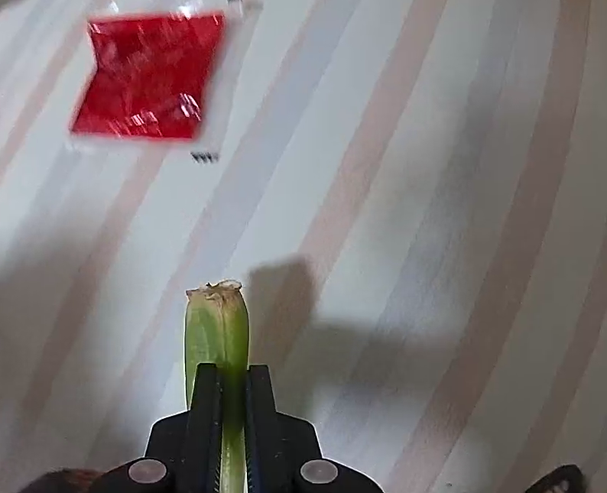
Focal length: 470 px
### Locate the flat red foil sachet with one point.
(x=151, y=76)

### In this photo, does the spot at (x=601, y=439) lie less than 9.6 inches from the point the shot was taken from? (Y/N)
Y

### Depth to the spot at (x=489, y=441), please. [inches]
5.7 inches

